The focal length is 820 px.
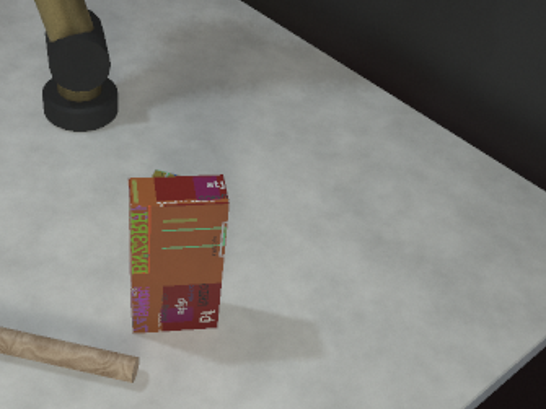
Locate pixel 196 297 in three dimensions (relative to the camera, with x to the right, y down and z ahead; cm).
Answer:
(-7.4, 9.0, 78.9)

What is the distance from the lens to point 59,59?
0.972 metres

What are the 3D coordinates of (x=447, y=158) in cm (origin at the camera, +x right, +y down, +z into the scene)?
(22.6, -5.8, 108.2)

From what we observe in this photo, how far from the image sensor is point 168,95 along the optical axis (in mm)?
1123

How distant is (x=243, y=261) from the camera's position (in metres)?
0.902

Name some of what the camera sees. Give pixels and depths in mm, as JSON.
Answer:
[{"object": "box", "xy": [176, 251], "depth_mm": 743}]

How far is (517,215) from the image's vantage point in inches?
39.81

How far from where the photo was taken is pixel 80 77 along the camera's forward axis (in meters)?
0.995

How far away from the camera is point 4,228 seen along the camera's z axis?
0.899 metres

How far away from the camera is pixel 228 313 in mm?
843

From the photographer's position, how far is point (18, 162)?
98.6 centimetres
